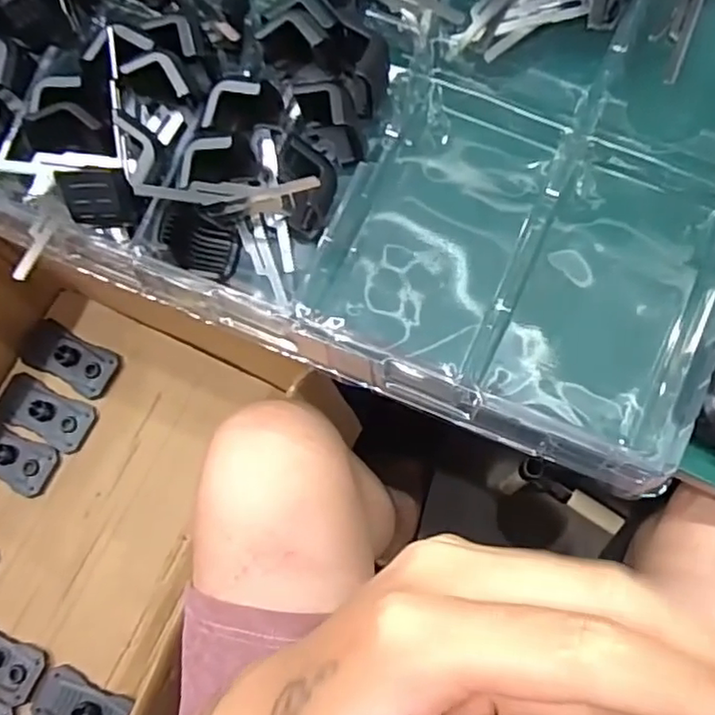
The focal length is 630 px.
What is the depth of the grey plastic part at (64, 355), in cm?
73.0
